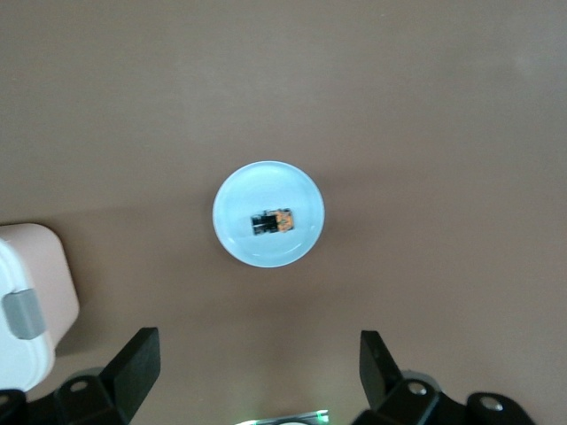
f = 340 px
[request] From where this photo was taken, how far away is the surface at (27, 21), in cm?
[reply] About 49.6 centimetres
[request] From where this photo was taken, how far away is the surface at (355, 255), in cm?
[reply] About 62.5 centimetres
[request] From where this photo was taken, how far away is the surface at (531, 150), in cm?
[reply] About 60.5 centimetres
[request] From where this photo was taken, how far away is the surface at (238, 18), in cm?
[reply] About 51.8 centimetres
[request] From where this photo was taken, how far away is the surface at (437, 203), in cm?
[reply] About 61.4 centimetres
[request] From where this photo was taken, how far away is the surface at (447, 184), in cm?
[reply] About 60.7 centimetres
